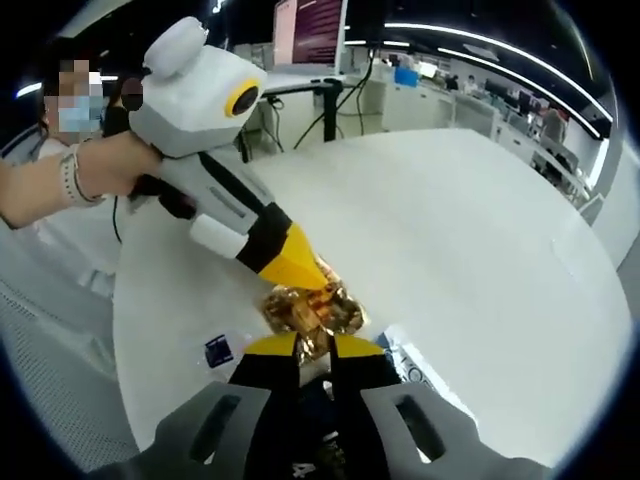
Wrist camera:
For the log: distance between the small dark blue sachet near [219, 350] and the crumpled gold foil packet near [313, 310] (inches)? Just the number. 3.1
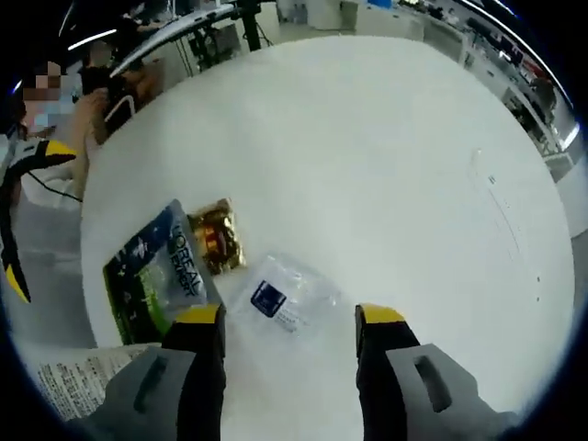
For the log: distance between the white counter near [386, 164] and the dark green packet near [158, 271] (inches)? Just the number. 9.6
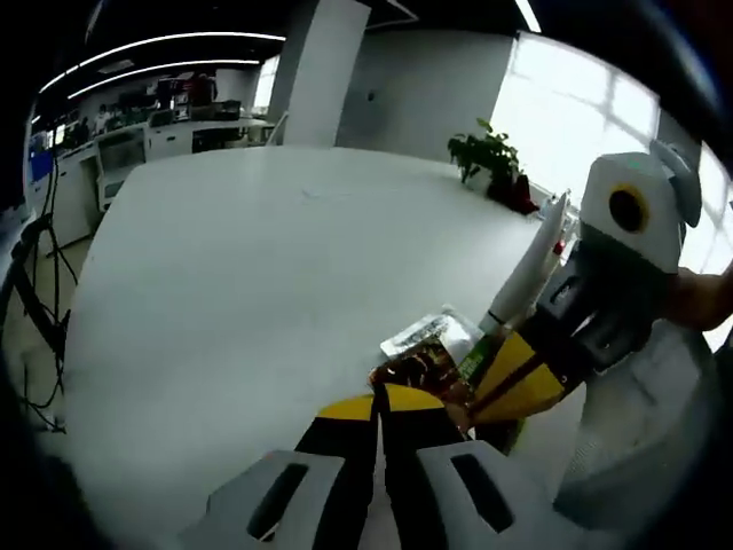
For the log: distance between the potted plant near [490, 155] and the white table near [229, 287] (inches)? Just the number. 43.1
